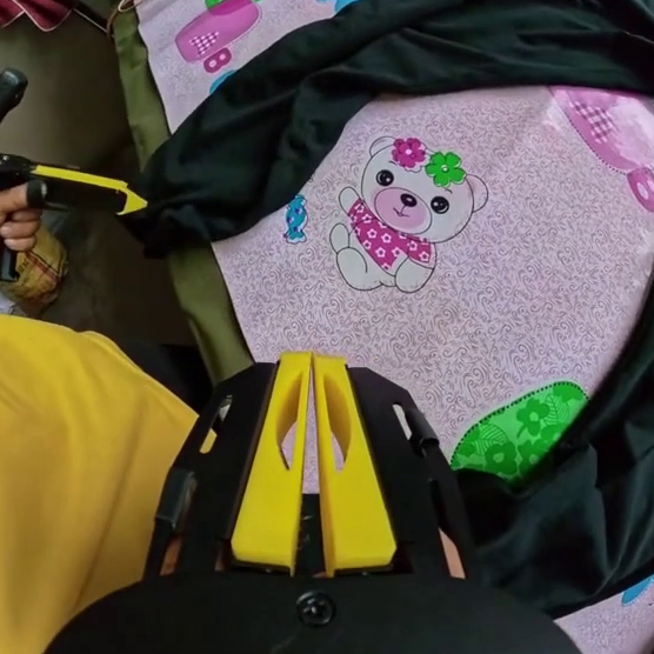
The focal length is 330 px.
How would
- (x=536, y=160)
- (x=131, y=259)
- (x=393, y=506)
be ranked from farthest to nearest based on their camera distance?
1. (x=131, y=259)
2. (x=536, y=160)
3. (x=393, y=506)

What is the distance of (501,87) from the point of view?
11.18 inches

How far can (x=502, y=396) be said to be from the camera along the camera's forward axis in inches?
10.32

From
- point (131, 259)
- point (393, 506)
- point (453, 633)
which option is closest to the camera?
point (453, 633)

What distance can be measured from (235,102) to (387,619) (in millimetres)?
467

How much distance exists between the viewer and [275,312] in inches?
13.21

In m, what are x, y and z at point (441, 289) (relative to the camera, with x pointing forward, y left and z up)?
(0.293, -0.105, 0.035)

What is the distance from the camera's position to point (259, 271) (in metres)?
0.345

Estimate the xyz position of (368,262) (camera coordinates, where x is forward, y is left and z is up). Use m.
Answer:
(0.314, -0.040, 0.061)

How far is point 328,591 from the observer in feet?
0.144

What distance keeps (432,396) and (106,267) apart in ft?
6.435

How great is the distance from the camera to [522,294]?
10.66 inches

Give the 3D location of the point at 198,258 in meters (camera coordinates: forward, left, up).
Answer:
(0.370, 0.151, 0.083)

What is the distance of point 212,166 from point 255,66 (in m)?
0.147

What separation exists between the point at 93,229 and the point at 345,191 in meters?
2.064

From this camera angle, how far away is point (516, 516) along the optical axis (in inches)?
7.26

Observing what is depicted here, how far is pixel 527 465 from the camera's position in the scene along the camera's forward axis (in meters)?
0.248

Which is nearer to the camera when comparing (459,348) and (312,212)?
(459,348)

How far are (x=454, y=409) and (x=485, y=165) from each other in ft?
0.777

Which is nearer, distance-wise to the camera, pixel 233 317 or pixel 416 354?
pixel 416 354

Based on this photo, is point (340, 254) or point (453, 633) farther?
point (340, 254)

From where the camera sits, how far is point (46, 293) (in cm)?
168.7

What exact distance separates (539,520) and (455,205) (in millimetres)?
276
